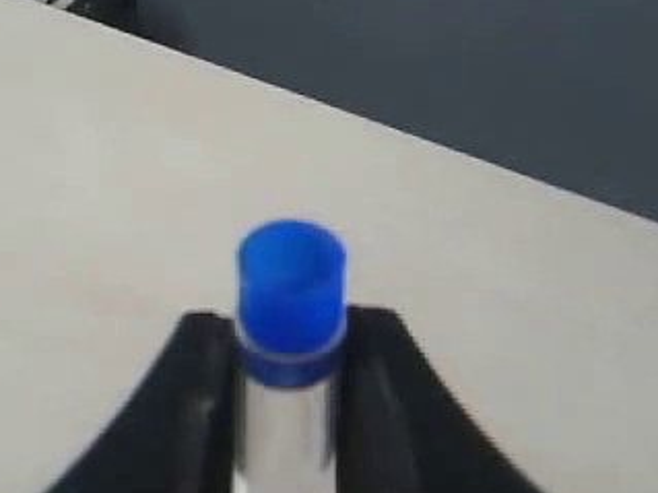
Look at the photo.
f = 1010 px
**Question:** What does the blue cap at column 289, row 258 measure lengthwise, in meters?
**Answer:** It comes to about 0.015 m.

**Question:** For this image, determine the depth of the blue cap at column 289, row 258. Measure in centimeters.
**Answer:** Around 10.6 cm.

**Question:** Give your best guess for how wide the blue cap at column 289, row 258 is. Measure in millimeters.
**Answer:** I'd say 11 mm.

